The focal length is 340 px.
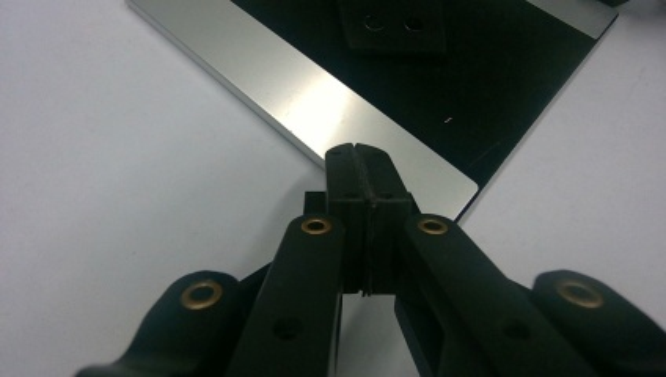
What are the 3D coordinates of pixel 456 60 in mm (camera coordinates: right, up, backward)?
(52, 54, -143)

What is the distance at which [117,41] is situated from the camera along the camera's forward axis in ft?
0.446

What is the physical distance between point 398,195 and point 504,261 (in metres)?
0.054

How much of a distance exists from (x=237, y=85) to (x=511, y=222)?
0.109 meters

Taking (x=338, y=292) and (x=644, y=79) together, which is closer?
(x=338, y=292)

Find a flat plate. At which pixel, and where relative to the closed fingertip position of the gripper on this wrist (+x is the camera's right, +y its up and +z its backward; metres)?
(439,87), offset (0.037, 0.036, -0.028)

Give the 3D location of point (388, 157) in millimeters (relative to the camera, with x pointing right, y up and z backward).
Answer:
(16, 9, -97)

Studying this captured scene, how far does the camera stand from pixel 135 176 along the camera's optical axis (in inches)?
4.34

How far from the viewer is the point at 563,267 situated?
0.109m

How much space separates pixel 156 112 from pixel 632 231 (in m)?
0.172

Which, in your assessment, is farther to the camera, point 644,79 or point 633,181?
point 644,79

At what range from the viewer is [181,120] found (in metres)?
0.121

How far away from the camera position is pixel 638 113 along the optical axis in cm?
14.2

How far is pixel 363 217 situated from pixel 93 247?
8.1 cm

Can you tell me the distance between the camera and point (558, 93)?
0.471 ft

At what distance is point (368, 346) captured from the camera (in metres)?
0.094

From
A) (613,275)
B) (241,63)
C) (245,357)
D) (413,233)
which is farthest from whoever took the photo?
(241,63)

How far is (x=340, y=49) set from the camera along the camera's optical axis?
0.139m
